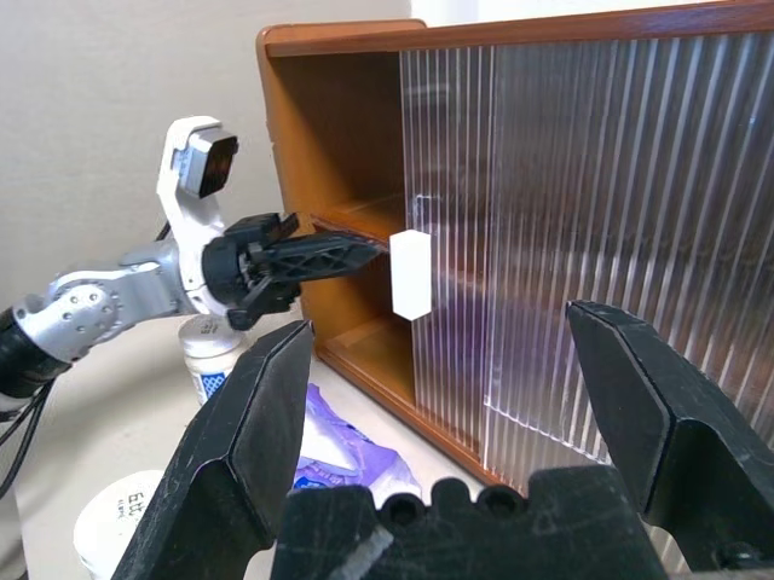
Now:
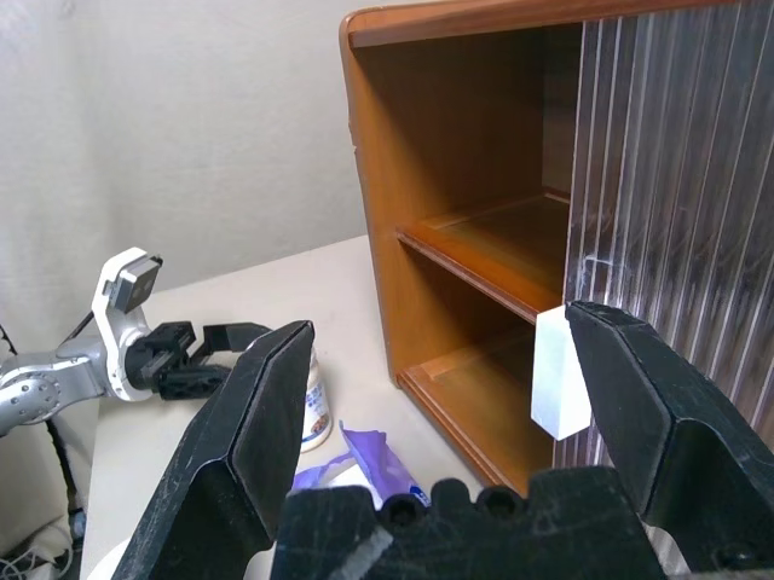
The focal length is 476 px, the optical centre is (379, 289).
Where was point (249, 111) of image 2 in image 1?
[125, 117]
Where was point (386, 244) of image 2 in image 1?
[302, 229]
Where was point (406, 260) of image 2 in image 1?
hidden
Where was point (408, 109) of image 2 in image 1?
[316, 111]
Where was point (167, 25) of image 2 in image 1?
[24, 22]
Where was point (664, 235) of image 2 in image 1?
[527, 192]
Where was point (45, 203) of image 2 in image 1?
out of view
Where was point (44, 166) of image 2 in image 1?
out of view
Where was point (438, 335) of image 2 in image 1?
[349, 309]
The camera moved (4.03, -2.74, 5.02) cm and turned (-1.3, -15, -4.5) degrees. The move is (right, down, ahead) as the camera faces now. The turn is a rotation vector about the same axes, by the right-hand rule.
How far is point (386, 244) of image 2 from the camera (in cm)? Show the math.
Same point in image 1: (302, 229)
Lens distortion: small
With the camera's turn undone = (302, 229) rotated by (1.3, 15, 4.5) degrees = (433, 217)
Disparity in x = 433 − 386 = 47 px
Pixels from centre = 433 − 379 = 54 px
Depth = (focal length × move right − pixels from centre × move ahead) / disparity = (476 × 4.03 − 54 × 5.02) / 47 = (1918.28 − 271.08) / 47 = 1647.2 / 47 = 35.0 cm
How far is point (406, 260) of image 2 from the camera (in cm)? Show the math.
Same point in image 1: hidden, so can't triangulate
Estimated depth ≈ 36.6 cm
